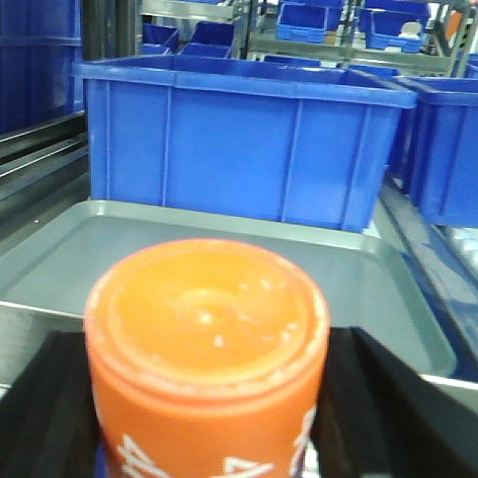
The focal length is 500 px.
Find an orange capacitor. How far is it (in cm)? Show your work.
Location: (203, 303)
Endpoints: (88, 362), (324, 362)
Size in pixels = 324 - 88 = 236 px
Real size ≈ 4.3 cm
Distance from the camera = focal length × real size / size in pixels = 500 × 4.3 / 236 = 9.1 cm
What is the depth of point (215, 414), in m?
0.081
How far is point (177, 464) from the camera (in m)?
0.085
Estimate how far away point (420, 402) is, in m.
0.085
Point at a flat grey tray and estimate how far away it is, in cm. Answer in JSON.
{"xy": [68, 259], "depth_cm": 46.3}
